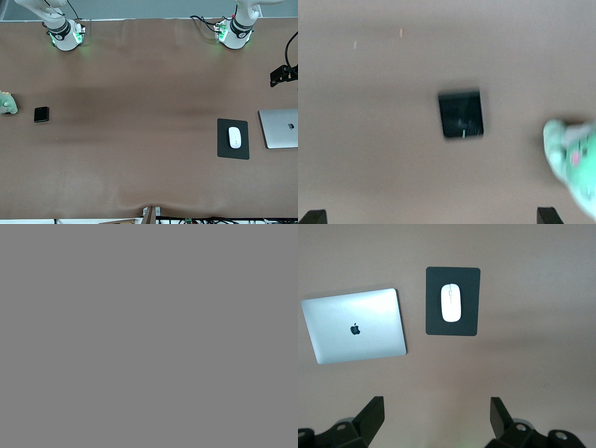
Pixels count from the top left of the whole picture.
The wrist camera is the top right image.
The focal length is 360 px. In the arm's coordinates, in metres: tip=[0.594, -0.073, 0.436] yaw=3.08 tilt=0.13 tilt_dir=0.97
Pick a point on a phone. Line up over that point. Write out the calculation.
Phone: pixel (461, 114)
Where the gripper would land: (464, 61)
Offset right in the picture ≈ -0.006 m
Offset up in the picture ≈ -0.090 m
Picture right, in the arm's axes = (cos(yaw), sin(yaw)) = (cos(3.08), sin(3.08)) = (-0.998, 0.062)
Picture up, in the arm's axes = (-sin(yaw), cos(yaw)) = (-0.062, -0.998)
Move = offset right × picture right + offset up × picture up = -0.006 × (-0.998, 0.062) + (-0.090) × (-0.062, -0.998) = (0.012, 0.089) m
Target = tip + move = (0.594, -0.073) + (0.012, 0.089) = (0.606, 0.016) m
Length of the move = √(0.012² + 0.089²) = 0.090 m
Lined up before moving (within 0.02 m)? 0.090 ≥ 0.02, so no
